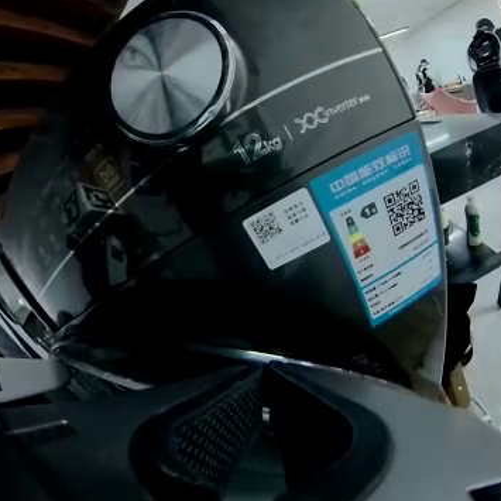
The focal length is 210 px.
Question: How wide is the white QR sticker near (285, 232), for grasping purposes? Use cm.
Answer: 3.9 centimetres

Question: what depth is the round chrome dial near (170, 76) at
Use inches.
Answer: 2.7 inches

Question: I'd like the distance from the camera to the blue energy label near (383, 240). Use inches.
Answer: 4.6 inches

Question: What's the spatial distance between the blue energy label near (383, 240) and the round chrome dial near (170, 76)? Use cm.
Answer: 13.7 centimetres

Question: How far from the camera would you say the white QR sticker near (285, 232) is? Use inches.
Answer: 4.5 inches

